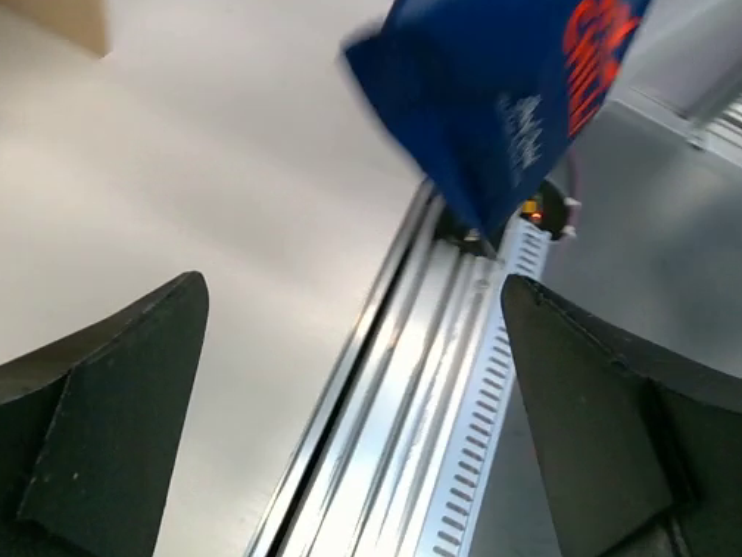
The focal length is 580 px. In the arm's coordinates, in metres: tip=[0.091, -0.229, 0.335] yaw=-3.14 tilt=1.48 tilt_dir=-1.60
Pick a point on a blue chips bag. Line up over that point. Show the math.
Blue chips bag: pixel (489, 65)
Where the gripper would land: (235, 489)
Error right in the image ≈ 0.014 m
Error up in the image ≈ 0.029 m
Image right, in the arm's axes = (cos(yaw), sin(yaw)) = (cos(-3.14), sin(-3.14)) = (-1.000, -0.002)
Image up, in the arm's axes = (-sin(yaw), cos(yaw)) = (0.002, -1.000)
Move = error right * image right + error up * image up = 0.014 * (-1.000, -0.002) + 0.029 * (0.002, -1.000) = (-0.014, -0.029) m
Goal = tip + move = (0.091, -0.229) + (-0.014, -0.029) = (0.077, -0.258) m
Distance to move = sqrt((-0.014)^2 + (-0.029)^2) = 0.032 m
Already lined up (within 0.02 m)? 0.032 >= 0.02, so no
